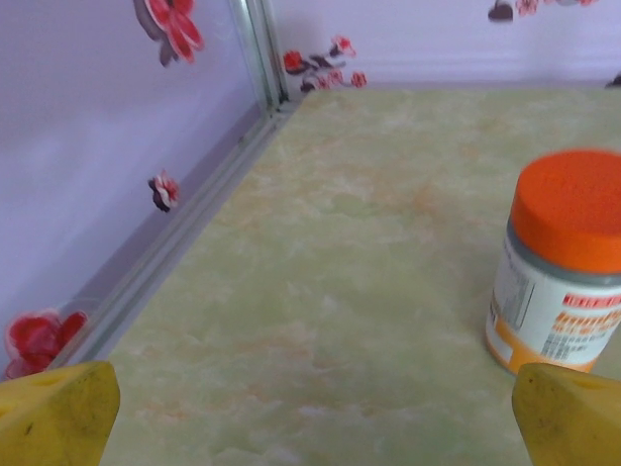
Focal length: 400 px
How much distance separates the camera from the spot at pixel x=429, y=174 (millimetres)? 341 millimetres
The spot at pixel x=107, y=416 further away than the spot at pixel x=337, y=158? no
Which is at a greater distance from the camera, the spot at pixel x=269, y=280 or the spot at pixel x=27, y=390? the spot at pixel x=269, y=280
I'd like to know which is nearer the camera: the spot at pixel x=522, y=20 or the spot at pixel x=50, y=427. the spot at pixel x=50, y=427
